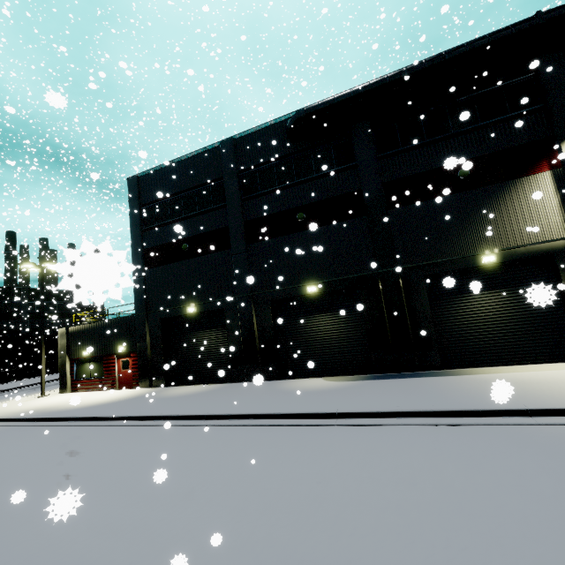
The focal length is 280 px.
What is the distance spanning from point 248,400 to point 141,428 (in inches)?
164

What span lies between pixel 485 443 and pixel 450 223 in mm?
9889

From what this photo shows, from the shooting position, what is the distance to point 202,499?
5.70 m

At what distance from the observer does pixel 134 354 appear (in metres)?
19.3

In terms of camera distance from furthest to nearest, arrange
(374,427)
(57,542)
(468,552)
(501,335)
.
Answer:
(501,335), (374,427), (57,542), (468,552)

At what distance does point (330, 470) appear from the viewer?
6.14 meters

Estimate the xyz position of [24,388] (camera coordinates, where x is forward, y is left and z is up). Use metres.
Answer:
(30.25, 27.65, -11.39)

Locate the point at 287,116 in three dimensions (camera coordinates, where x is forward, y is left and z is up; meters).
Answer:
(16.55, -0.28, 9.75)

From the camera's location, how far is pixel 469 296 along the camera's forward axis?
13.0 meters

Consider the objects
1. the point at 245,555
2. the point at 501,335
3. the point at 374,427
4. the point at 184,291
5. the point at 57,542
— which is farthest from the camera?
the point at 184,291

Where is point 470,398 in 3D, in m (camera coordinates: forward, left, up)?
(8.60, -5.71, -3.53)

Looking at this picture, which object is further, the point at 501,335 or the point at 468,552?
the point at 501,335

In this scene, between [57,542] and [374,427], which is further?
[374,427]

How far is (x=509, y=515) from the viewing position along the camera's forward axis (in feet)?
13.8

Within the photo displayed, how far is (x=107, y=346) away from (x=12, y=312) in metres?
42.2

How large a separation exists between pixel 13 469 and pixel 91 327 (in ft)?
46.2

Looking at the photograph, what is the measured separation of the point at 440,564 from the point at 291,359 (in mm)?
12246

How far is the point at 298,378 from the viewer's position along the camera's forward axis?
1546cm

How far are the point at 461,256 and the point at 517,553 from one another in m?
11.4

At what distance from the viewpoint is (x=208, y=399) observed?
514 inches

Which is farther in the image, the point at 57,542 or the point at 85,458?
the point at 85,458

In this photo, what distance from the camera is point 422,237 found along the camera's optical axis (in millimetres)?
13578

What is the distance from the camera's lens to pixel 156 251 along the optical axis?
19406mm
